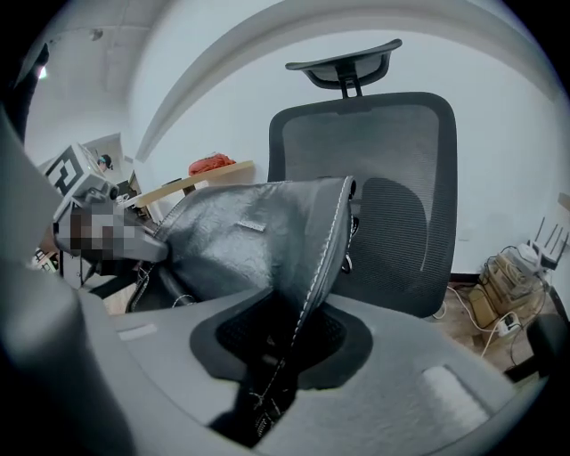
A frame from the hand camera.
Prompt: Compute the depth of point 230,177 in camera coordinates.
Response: approximately 85.3 centimetres

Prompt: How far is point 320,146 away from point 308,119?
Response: approximately 13.4 centimetres

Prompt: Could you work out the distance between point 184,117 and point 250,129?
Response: approximately 78.2 centimetres

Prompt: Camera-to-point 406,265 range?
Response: approximately 19.4 centimetres

